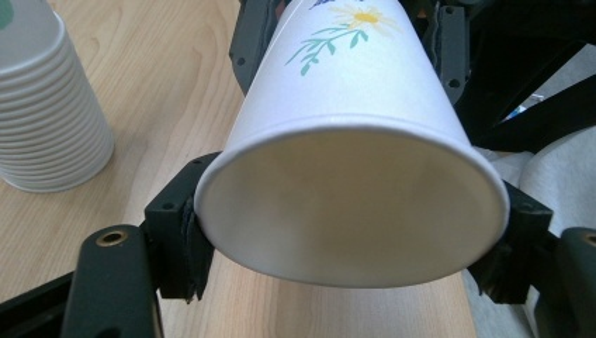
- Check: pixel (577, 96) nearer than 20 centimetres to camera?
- No
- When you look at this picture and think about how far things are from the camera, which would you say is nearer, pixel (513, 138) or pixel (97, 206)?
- Pixel (97, 206)
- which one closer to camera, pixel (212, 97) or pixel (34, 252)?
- Pixel (34, 252)
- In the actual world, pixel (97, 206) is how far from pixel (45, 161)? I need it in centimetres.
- ~4.1 centimetres
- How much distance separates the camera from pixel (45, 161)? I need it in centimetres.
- ~18.6 centimetres
